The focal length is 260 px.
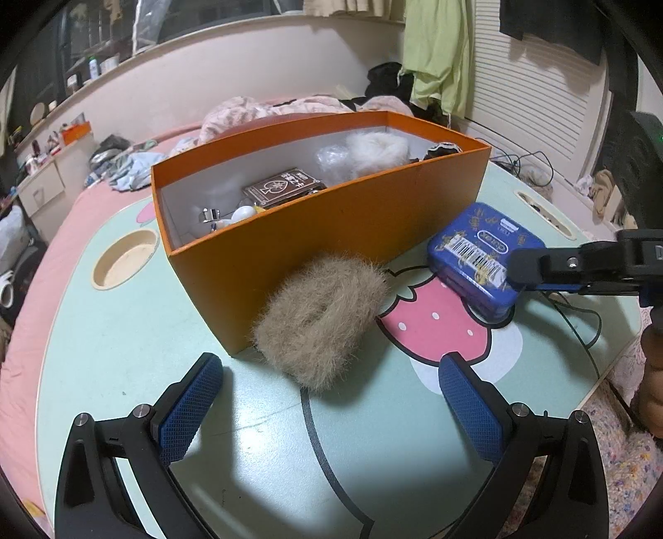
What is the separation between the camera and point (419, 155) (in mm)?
229

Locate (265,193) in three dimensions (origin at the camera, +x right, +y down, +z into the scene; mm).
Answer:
(-49, -66, 179)

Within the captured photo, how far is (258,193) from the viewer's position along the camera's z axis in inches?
7.10

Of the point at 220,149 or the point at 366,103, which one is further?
the point at 366,103

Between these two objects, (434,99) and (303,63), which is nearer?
(434,99)

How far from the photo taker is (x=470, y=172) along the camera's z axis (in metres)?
0.152

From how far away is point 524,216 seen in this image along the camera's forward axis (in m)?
0.213

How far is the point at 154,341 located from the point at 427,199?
0.179 m

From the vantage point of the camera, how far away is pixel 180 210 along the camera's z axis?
16.6 cm

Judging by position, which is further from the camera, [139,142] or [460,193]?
[139,142]

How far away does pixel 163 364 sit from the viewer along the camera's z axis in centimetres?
10.8

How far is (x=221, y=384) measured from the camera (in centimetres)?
10.3

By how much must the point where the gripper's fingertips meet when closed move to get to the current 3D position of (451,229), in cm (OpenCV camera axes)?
(7.8, -6.9, 1.9)

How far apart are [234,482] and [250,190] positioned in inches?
7.45

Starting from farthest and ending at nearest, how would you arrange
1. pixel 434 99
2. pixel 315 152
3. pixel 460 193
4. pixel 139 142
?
pixel 139 142, pixel 434 99, pixel 315 152, pixel 460 193

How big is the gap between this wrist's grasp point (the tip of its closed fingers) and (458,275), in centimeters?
8.2

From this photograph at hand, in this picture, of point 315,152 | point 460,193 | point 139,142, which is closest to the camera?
point 460,193

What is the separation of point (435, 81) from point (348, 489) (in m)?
1.139

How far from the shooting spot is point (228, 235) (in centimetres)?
7.7

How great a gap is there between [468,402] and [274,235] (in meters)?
0.093

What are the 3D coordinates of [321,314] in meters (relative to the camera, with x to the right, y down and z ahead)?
(-0.004, 0.012, 0.091)

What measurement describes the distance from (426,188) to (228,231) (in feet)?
0.352

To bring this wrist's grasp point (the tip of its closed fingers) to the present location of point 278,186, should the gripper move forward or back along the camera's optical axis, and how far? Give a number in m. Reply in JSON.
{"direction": "forward", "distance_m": 0.054}

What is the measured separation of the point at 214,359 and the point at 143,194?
2.678ft

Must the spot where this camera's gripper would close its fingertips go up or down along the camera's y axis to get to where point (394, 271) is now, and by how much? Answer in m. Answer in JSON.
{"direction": "up", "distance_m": 0.041}

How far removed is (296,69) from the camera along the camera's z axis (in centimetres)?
95.7

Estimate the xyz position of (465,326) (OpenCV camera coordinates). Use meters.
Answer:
(0.073, 0.024, 0.125)
